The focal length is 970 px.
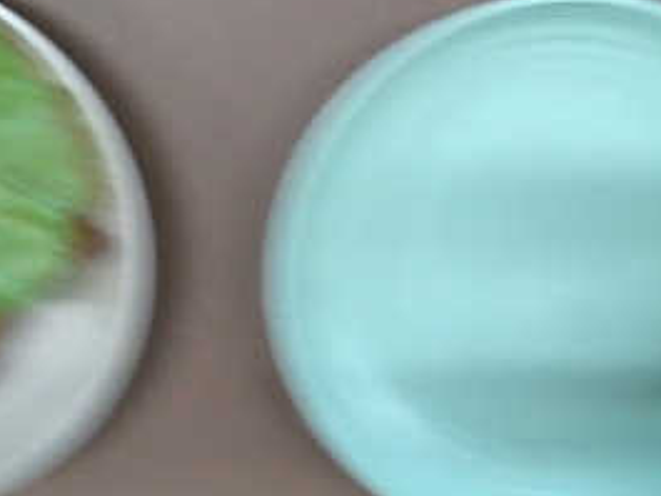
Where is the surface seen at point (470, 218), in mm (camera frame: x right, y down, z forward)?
(50, -11, 341)

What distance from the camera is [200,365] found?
0.372 m

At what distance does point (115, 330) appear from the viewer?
0.349 m

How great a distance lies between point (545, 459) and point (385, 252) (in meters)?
0.098

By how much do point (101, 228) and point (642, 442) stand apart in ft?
0.691

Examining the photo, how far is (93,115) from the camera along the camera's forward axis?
329 millimetres

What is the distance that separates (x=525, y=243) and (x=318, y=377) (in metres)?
0.088

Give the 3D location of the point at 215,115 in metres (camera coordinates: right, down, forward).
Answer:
(-0.041, -0.048, 0.350)

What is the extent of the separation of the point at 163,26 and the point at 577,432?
0.692ft

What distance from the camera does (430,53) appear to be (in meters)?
0.317

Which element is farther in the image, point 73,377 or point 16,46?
point 73,377

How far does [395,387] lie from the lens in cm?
35.5

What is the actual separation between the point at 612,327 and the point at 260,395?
0.134 metres

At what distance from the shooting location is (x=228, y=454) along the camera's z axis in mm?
379

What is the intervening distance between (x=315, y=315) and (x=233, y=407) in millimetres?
58

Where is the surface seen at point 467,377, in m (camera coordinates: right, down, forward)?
(0.051, 0.047, 0.354)

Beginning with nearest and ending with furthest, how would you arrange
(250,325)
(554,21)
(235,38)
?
(554,21)
(235,38)
(250,325)

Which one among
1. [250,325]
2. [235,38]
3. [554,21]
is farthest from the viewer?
[250,325]

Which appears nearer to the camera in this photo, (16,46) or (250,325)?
(16,46)

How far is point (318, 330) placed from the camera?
34.5 centimetres

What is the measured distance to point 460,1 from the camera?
332 mm

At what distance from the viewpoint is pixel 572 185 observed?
1.101ft

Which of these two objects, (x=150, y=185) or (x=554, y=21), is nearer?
(x=554, y=21)
